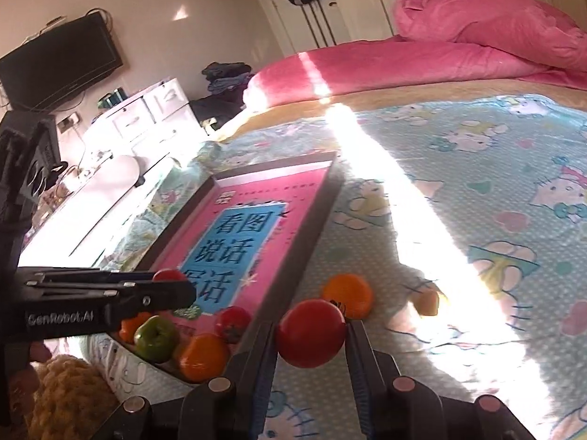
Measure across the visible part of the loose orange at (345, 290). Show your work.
Actual size ~ 4.0 cm
Opposite edges: (329, 278), (371, 310)
Size in pixels = sqrt((371 - 329)**2 + (310 - 278)**2) = 53 px
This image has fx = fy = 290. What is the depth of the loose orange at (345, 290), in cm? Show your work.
Distance from the camera = focal length * actual size / size in pixels = 290 * 4.0 / 53 = 21.9 cm
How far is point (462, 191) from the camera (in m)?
0.275
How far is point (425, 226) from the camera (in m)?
0.259
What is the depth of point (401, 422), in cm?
6.5
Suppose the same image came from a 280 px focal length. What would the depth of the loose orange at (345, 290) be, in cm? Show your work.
Distance from the camera = focal length * actual size / size in pixels = 280 * 4.0 / 53 = 21.1 cm
